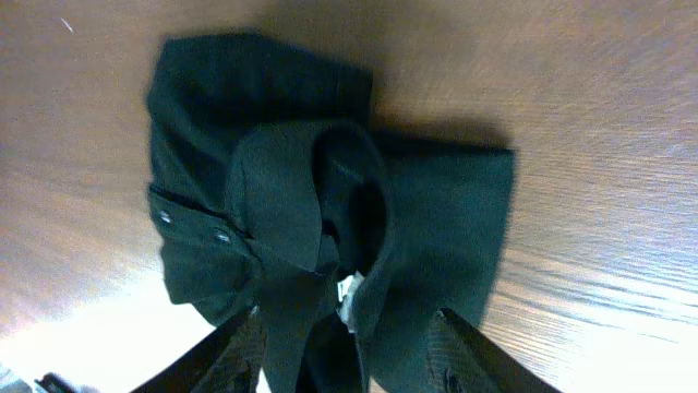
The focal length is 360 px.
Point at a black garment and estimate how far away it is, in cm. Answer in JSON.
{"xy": [299, 201], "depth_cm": 19.0}
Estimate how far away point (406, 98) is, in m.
0.211
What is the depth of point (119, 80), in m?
0.357
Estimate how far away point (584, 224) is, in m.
0.174
